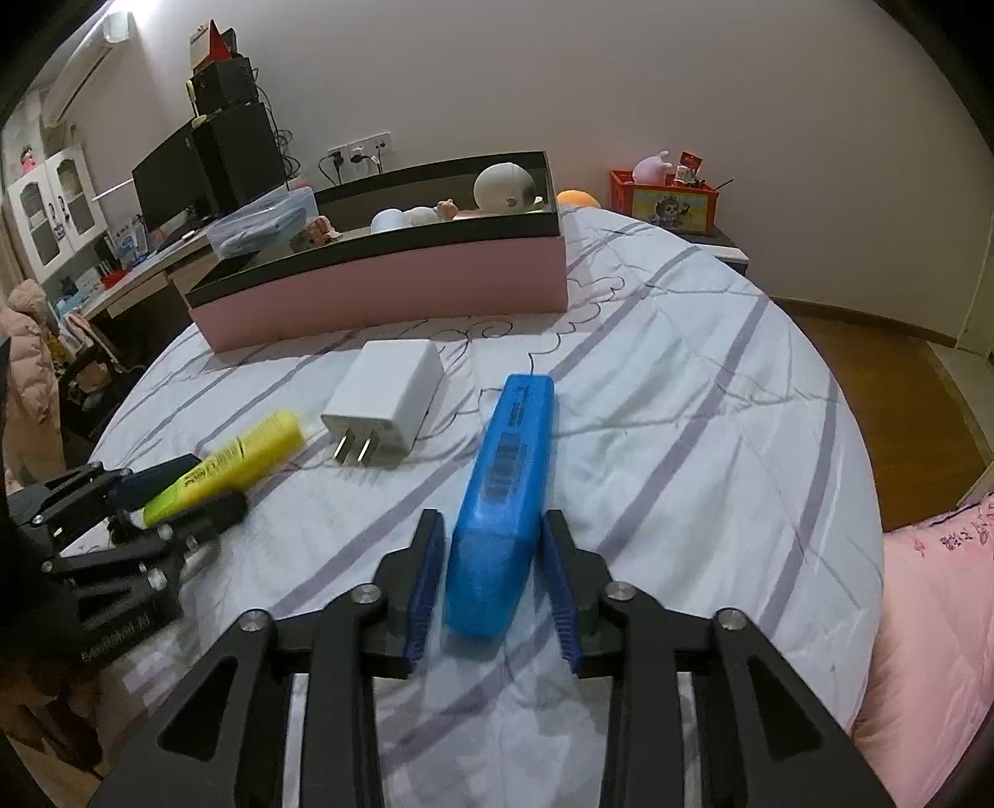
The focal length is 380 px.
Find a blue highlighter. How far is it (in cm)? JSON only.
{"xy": [495, 537], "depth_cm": 10.8}
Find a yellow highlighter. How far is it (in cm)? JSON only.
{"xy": [271, 441], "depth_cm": 15.6}
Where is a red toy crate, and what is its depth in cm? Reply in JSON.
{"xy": [681, 209], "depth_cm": 92.5}
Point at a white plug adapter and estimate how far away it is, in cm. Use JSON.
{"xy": [381, 402], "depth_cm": 14.9}
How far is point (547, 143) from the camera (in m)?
1.00
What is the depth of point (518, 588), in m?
0.10
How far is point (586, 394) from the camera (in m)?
0.16
